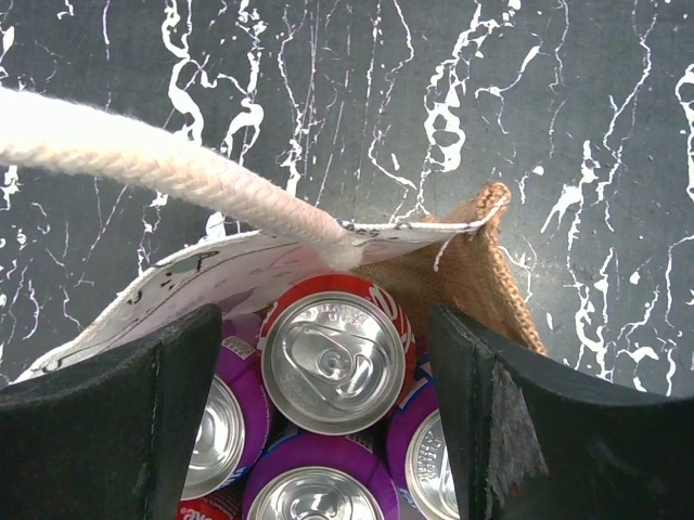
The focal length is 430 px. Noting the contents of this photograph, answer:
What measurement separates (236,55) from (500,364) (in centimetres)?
26.7

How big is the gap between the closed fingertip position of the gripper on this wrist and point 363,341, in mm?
20

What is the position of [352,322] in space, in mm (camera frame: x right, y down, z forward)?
(2, 22, 159)

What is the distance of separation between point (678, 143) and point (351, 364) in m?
0.26

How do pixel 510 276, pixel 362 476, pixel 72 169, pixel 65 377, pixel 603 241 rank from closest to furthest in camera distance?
pixel 72 169
pixel 65 377
pixel 510 276
pixel 362 476
pixel 603 241

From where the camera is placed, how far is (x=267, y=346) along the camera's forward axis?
0.16m

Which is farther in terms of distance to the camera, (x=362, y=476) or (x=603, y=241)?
(x=603, y=241)

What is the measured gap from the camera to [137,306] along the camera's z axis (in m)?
0.13

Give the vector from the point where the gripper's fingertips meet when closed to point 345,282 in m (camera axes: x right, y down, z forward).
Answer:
(0.007, -0.010, 0.018)

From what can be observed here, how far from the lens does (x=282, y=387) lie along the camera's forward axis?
161 millimetres

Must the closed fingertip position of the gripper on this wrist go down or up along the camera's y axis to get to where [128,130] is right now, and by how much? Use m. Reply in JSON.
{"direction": "up", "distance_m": 0.037}

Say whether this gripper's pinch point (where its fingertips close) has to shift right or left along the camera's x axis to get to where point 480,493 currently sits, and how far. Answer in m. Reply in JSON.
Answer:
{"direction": "right", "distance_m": 0.038}

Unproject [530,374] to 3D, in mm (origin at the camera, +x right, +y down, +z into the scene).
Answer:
(36, 22, 83)

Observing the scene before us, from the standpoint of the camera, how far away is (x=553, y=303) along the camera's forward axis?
10.56 inches

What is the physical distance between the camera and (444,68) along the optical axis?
0.27 m

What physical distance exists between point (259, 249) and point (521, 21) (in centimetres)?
24.0

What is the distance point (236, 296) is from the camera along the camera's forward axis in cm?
21.1

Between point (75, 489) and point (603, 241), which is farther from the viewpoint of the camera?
point (603, 241)

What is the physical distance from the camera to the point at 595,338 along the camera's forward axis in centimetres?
26.7

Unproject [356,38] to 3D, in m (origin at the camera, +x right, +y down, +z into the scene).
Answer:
(0.005, -0.146, 0.274)

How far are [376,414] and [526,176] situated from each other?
188 millimetres

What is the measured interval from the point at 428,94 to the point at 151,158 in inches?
9.50

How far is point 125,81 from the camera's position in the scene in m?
0.28

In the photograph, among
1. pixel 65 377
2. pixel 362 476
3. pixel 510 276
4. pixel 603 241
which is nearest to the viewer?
pixel 65 377

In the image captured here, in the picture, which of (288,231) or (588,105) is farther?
(588,105)

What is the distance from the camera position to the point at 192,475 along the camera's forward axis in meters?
0.16

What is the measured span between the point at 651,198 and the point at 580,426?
0.882 feet
